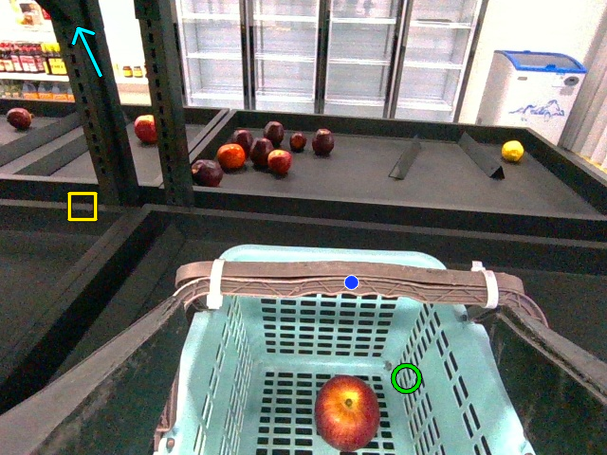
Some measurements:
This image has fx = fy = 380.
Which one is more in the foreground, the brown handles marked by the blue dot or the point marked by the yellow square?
The brown handles marked by the blue dot
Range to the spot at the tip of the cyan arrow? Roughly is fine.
~0.67 m
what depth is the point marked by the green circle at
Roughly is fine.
~0.51 m
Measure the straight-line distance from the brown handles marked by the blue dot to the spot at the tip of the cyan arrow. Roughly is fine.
~0.71 m
